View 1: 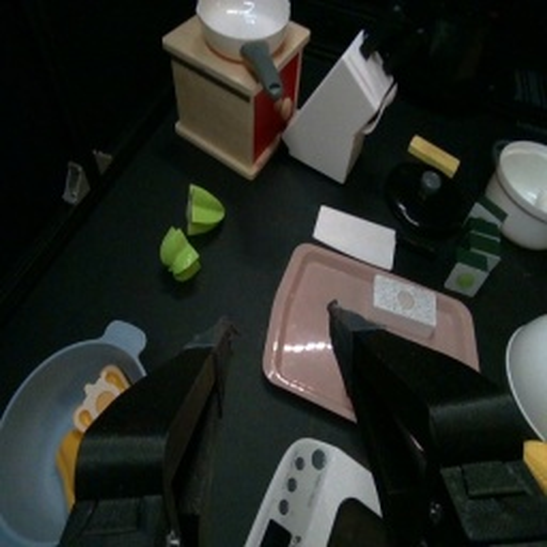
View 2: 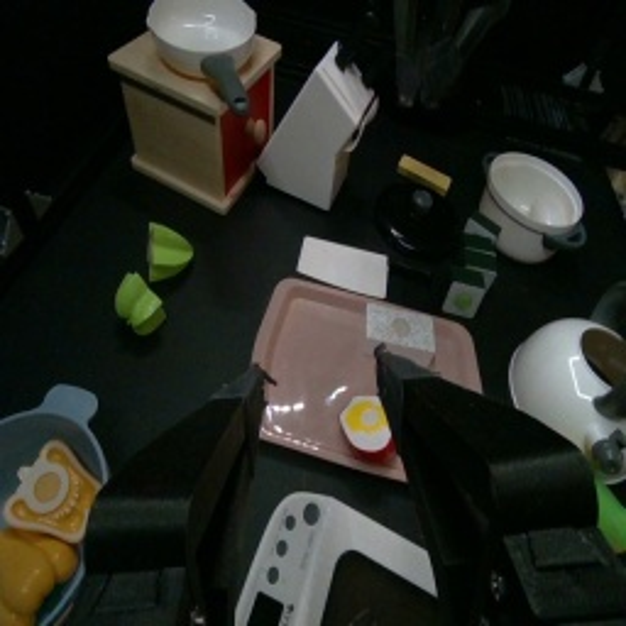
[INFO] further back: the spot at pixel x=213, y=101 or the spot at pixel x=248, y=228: spot at pixel x=248, y=228
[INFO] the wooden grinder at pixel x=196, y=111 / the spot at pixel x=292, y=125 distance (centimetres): 11
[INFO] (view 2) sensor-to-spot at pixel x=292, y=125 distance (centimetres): 44
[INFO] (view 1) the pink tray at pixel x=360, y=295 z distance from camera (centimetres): 39
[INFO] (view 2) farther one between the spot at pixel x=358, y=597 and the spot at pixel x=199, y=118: spot at pixel x=199, y=118
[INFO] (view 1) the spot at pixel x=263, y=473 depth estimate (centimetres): 30
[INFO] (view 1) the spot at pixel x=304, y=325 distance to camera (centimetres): 37
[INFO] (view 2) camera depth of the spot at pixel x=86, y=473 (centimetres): 28
